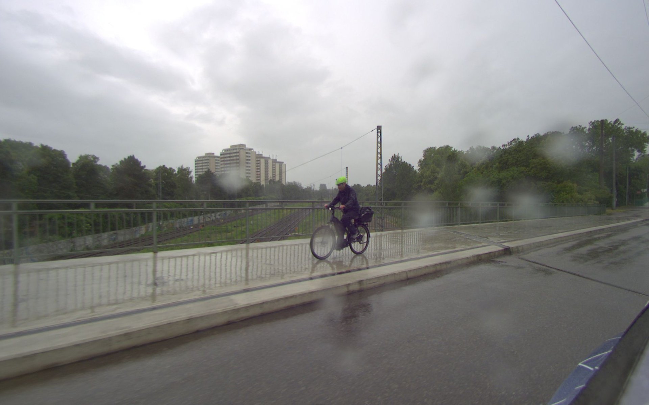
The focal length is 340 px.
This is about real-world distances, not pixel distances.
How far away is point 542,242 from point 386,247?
6.31 m

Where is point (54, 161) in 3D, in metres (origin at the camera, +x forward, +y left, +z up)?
(65.09, 51.61, 6.99)

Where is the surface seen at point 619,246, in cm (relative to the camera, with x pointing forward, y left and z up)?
(1123, -1001, -154)

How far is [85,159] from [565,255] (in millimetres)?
87875

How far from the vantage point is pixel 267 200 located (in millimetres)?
9790

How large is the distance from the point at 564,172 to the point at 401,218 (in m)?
39.9

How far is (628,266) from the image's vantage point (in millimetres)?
7738

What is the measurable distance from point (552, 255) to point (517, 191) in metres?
47.4

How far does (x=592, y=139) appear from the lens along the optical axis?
75149 mm

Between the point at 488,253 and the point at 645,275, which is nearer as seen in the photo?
the point at 645,275

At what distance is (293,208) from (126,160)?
258 feet

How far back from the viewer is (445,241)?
1038cm

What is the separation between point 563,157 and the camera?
169ft

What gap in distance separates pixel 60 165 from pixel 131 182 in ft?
45.0

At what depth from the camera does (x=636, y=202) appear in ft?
231

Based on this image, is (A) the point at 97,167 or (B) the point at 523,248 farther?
(A) the point at 97,167

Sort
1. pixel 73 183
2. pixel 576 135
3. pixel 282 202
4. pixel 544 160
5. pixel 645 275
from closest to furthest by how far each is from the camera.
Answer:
pixel 645 275 → pixel 282 202 → pixel 544 160 → pixel 73 183 → pixel 576 135

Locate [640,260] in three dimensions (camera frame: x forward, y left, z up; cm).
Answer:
(858, -818, -151)

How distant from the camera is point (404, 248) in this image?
8.83 meters

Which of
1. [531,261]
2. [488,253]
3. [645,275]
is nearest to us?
[645,275]

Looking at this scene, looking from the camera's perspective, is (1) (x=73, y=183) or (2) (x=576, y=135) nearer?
(1) (x=73, y=183)

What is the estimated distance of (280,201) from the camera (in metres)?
10.1

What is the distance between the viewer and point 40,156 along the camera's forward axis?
64.2 metres
